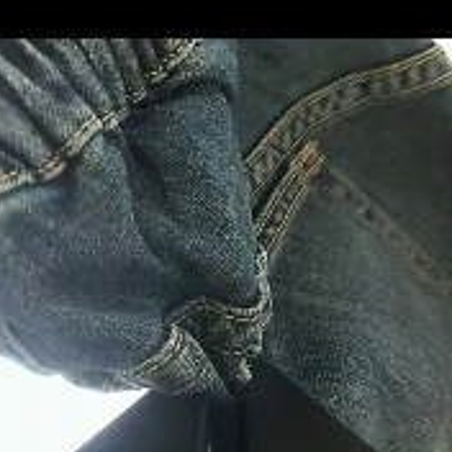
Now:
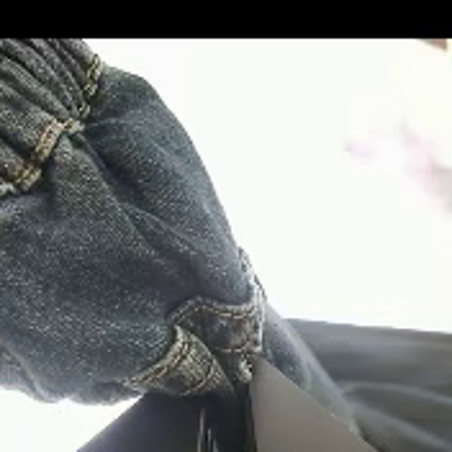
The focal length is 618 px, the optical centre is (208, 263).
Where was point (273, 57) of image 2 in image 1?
out of view
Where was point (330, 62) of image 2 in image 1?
out of view
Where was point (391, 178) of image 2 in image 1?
out of view
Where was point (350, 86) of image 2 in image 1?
out of view
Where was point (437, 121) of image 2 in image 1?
out of view
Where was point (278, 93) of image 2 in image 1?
out of view
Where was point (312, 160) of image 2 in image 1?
out of view
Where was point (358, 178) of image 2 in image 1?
out of view
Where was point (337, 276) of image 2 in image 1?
out of view
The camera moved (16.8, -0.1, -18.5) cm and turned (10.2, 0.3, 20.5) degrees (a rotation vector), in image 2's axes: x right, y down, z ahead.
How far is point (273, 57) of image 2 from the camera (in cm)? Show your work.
Match in image 1: out of view, so can't triangulate
Depth by eye ≈ 64.2 cm
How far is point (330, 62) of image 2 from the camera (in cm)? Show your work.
Match in image 1: out of view, so can't triangulate
Depth by eye ≈ 67.2 cm
